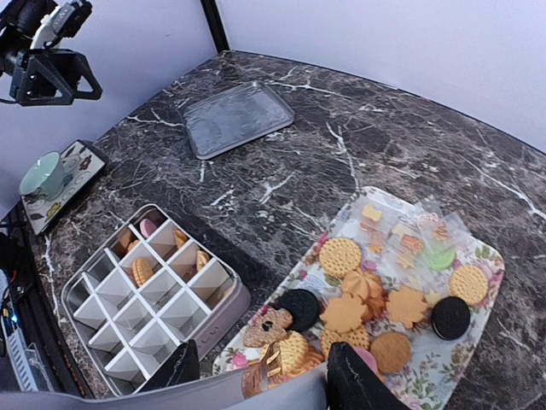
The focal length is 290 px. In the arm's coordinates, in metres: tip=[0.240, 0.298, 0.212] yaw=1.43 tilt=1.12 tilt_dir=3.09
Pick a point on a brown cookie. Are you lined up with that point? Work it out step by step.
Brown cookie: pixel (391, 348)
Where the gripper would land if it went straight down: (303, 383)
Offset right in the picture ≈ 0.089 m
Offset up in the picture ≈ 0.024 m
Picture right, in the arm's axes = (cos(yaw), sin(yaw)) = (cos(1.43), sin(1.43)) = (0.140, 0.990)
Picture up, in the arm's axes = (-sin(yaw), cos(yaw)) = (-0.990, 0.140)
Move = offset right × picture right + offset up × picture up = 0.089 × (0.140, 0.990) + 0.024 × (-0.990, 0.140) = (-0.011, 0.091) m
Target = tip + move = (0.240, 0.298) + (-0.011, 0.091) = (0.229, 0.389) m
Distance to move = √((-0.011)² + 0.091²) = 0.092 m
Lined up (within 0.02 m)? 0.092 ≥ 0.02, so no
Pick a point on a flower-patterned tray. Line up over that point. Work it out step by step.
Flower-patterned tray: pixel (425, 383)
Where the gripper would land if it went straight down: (303, 383)
Offset right in the picture ≈ 0.121 m
Offset up in the picture ≈ -0.018 m
Picture right, in the arm's axes = (cos(yaw), sin(yaw)) = (cos(1.43), sin(1.43)) = (0.140, 0.990)
Picture up, in the arm's axes = (-sin(yaw), cos(yaw)) = (-0.990, 0.140)
Move = offset right × picture right + offset up × picture up = 0.121 × (0.140, 0.990) + (-0.018) × (-0.990, 0.140) = (0.035, 0.117) m
Target = tip + move = (0.240, 0.298) + (0.035, 0.117) = (0.275, 0.415) m
Distance to move = √(0.035² + 0.117²) = 0.122 m
Lined up before the move (within 0.02 m)? 0.122 ≥ 0.02, so no
